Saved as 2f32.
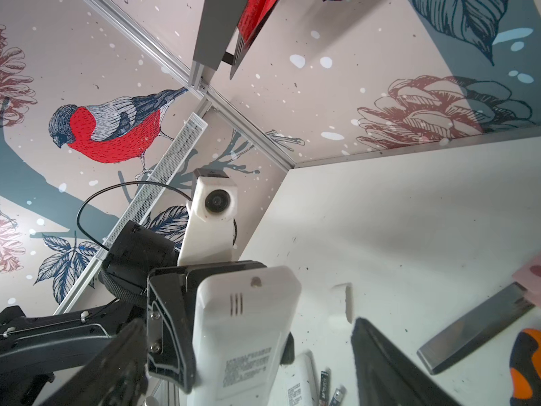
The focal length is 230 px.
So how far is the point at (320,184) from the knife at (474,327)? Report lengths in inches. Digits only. 16.3
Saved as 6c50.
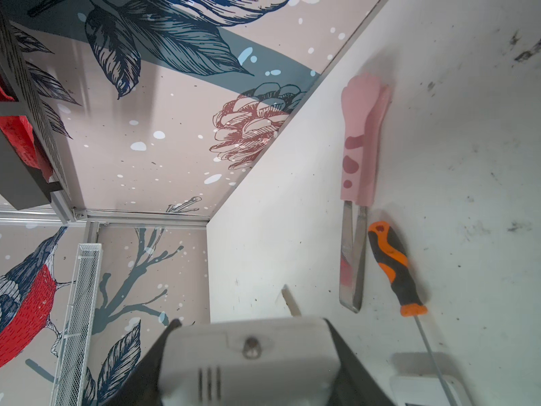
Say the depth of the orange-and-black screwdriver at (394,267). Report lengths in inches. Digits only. 8.4
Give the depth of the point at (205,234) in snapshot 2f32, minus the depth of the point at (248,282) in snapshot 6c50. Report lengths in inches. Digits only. -11.9
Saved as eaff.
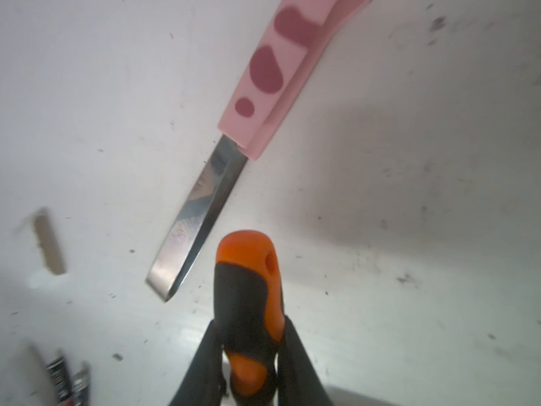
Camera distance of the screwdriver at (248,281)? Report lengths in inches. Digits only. 2.8
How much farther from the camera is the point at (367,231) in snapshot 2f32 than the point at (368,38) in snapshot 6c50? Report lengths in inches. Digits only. 5.5
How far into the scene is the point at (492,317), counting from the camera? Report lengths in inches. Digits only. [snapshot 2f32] 9.0
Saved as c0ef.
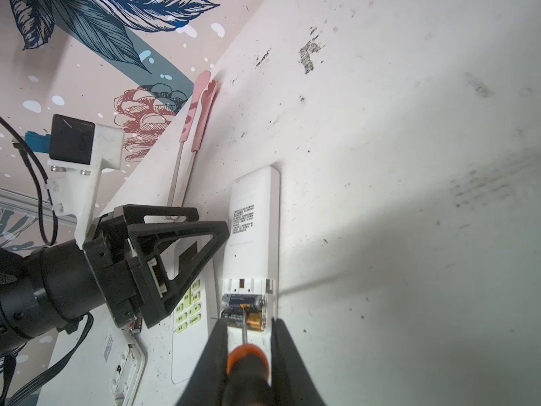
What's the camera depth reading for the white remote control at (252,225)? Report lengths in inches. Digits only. 7.5
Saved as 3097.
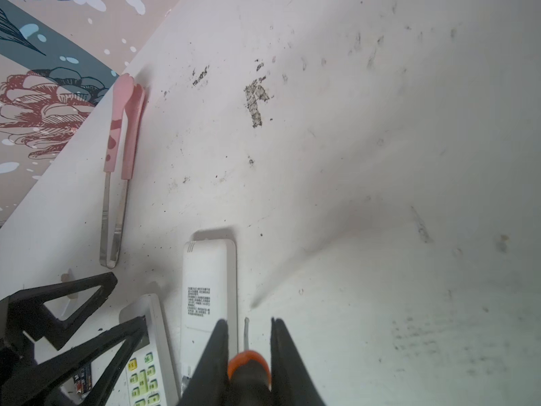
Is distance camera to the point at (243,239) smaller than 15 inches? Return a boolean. true
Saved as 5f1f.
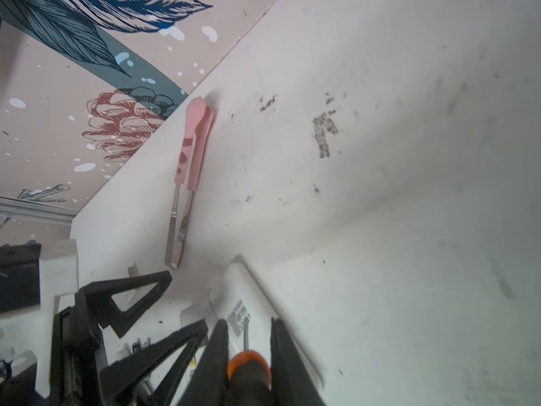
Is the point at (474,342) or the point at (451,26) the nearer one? point at (474,342)
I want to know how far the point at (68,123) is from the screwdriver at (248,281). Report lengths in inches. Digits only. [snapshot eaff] 8.3
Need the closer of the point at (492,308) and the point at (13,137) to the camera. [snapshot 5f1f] point at (492,308)
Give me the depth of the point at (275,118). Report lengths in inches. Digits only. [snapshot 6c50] 17.7
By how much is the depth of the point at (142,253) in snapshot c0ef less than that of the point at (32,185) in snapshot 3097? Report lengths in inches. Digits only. 15.1
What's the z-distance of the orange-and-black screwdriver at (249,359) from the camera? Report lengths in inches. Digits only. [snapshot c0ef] 2.8
